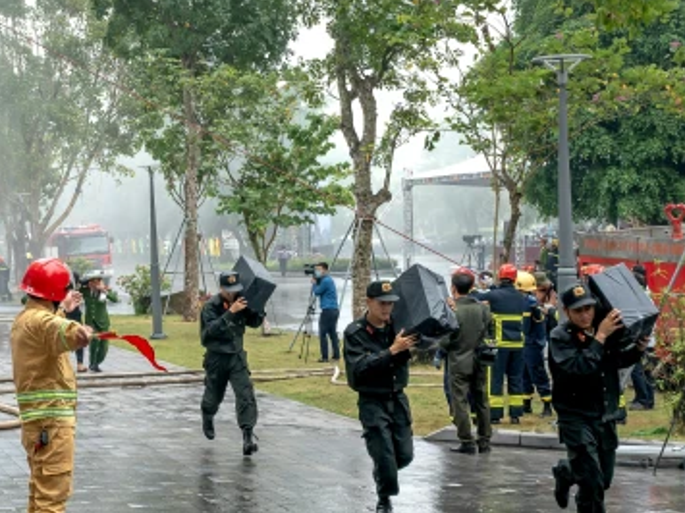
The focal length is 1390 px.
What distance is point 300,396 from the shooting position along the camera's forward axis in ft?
57.0

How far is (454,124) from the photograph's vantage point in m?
24.8

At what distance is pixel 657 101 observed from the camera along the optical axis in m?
25.0

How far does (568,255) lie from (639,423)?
9.12ft

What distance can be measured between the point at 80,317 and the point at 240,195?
1011cm

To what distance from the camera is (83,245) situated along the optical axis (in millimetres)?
69581

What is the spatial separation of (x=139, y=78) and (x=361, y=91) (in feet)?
49.7

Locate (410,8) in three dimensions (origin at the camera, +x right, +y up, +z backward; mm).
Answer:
(1040, 3856, -21791)

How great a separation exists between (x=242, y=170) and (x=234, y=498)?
21.0 m

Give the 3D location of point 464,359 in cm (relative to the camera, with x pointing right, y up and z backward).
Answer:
(109, -93, -1281)

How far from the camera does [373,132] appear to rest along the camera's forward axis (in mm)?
22642

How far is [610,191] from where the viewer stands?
3973 centimetres

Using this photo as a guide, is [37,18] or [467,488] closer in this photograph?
[467,488]

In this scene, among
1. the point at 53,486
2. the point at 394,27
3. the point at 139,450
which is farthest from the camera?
the point at 394,27

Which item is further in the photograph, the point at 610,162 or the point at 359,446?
the point at 610,162

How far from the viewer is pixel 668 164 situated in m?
40.1

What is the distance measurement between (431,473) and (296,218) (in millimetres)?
18818

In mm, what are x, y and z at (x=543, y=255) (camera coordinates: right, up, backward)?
(4130, 26, -29436)

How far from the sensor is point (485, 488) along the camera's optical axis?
1093cm

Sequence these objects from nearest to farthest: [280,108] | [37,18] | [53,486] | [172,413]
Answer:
[53,486]
[172,413]
[280,108]
[37,18]

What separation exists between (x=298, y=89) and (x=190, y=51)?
4385 millimetres

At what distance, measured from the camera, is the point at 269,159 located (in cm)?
2953
